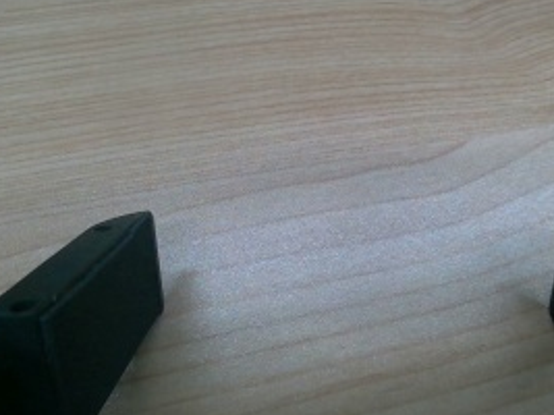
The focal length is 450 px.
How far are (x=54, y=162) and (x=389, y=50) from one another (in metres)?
0.10

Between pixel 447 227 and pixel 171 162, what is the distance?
0.236ft

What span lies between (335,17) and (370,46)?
1.6cm

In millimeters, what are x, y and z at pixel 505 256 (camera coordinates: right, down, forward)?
(54, 12, 102)

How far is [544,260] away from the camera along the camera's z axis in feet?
0.33

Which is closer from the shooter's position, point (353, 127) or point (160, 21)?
point (353, 127)

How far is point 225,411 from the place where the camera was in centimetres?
9.1

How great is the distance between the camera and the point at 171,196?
11.5 centimetres

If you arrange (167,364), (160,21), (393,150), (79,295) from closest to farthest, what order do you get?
(79,295)
(167,364)
(393,150)
(160,21)

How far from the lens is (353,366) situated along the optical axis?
9.3cm

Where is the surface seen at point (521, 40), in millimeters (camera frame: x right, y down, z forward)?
(76, -52, 133)

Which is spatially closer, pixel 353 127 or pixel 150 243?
pixel 150 243

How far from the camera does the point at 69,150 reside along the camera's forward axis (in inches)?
4.88

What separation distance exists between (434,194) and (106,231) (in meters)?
0.08

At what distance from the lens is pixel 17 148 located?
0.411 feet

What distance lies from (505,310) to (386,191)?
3.9cm

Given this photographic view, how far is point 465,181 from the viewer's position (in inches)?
4.40

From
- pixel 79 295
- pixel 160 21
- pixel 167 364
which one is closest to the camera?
pixel 79 295

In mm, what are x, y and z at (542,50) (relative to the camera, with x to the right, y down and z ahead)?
(81, -48, 131)

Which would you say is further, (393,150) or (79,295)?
(393,150)

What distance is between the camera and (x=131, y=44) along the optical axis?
14.1 cm

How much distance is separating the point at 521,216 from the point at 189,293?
0.08 meters

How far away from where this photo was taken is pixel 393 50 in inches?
5.27
